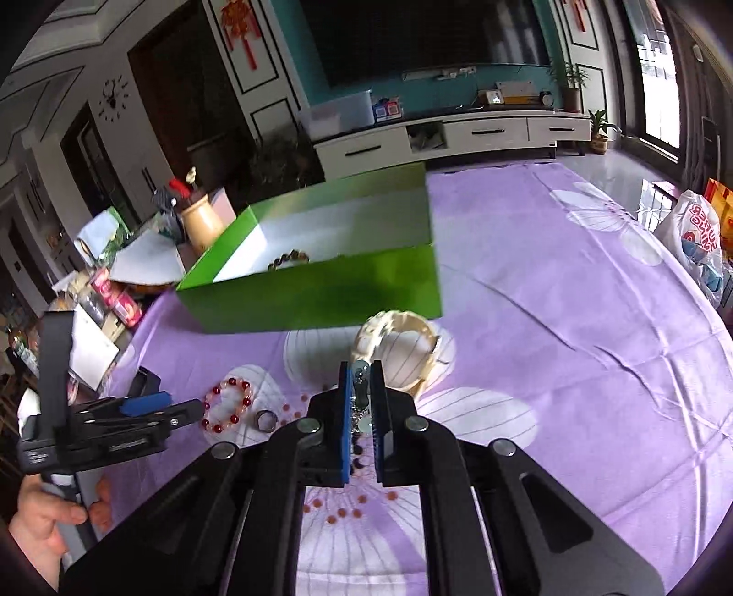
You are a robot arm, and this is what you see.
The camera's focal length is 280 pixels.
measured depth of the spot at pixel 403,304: 22.6 centimeters
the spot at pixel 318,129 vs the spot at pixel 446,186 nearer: The spot at pixel 446,186
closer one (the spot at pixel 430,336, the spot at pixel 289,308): The spot at pixel 430,336
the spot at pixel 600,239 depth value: 23.9 centimeters
